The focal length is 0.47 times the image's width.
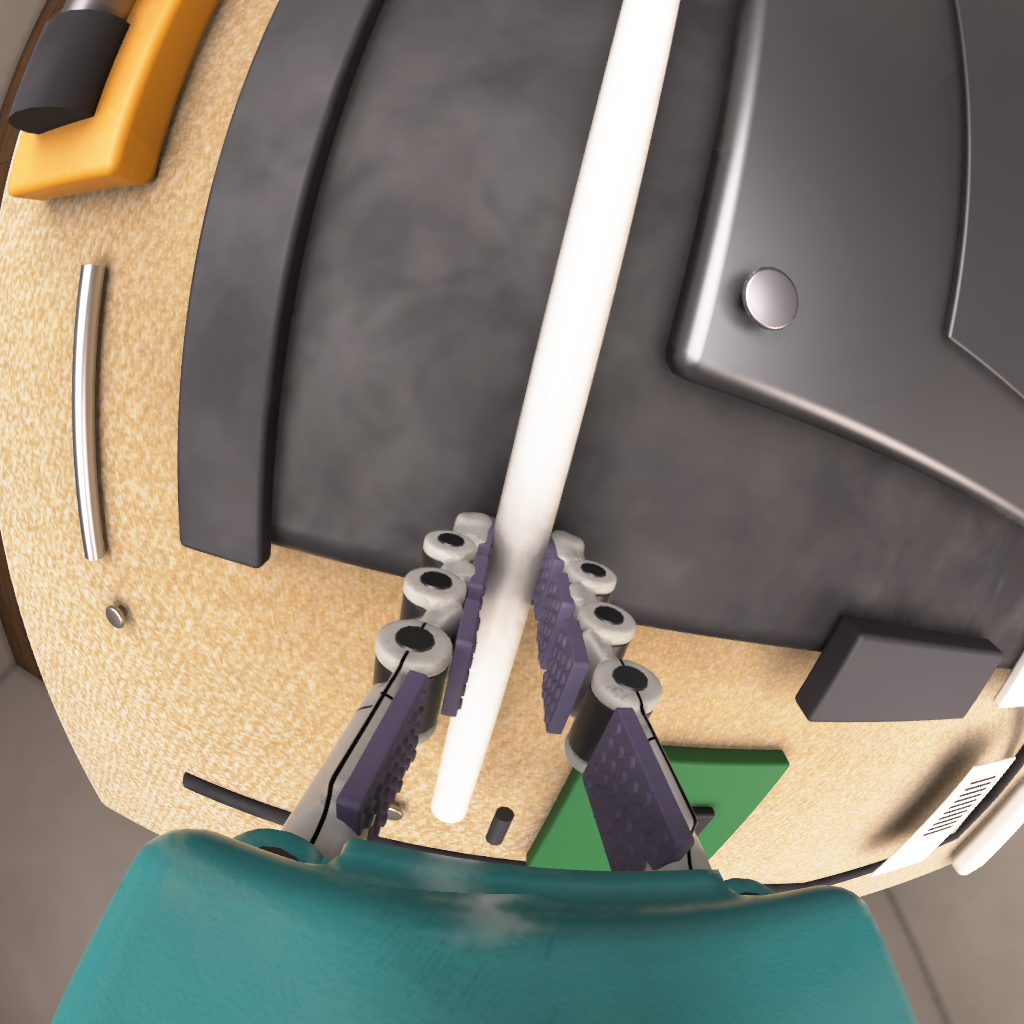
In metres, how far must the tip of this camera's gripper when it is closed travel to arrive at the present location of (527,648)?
0.091

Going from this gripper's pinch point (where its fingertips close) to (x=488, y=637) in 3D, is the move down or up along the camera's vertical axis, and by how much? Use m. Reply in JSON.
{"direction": "down", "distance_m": 0.022}

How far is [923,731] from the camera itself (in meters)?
0.264

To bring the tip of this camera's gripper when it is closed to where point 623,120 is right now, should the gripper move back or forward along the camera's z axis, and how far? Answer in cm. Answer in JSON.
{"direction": "back", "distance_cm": 4.7}

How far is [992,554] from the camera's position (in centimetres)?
17.2

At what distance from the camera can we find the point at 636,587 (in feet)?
0.579

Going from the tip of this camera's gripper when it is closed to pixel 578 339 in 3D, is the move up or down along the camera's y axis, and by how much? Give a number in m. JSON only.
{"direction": "up", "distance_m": 0.067}

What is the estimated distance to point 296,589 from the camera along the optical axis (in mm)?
219

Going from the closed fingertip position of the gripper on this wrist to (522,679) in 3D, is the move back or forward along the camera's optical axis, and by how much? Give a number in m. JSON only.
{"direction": "forward", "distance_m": 0.086}

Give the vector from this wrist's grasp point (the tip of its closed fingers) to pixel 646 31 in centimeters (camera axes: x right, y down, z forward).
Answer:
(3.9, -16.2, -5.9)

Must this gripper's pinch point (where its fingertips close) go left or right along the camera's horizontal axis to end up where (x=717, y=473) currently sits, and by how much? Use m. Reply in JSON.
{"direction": "right", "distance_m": 0.072}

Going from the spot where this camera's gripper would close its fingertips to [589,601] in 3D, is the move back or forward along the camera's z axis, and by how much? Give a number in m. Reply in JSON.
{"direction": "back", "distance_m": 0.025}

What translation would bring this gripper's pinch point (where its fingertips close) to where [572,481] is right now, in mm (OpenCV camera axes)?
(20, -31, 14)

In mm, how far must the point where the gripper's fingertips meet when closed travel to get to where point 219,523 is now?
111

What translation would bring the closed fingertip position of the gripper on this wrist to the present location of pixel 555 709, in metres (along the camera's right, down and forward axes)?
(0.009, 0.023, -0.047)

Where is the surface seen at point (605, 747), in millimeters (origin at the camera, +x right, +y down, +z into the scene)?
(18, 45, 84)

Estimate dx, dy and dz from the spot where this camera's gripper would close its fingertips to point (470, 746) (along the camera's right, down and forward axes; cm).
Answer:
(-1.7, 7.3, 2.9)

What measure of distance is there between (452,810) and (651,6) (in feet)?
1.042
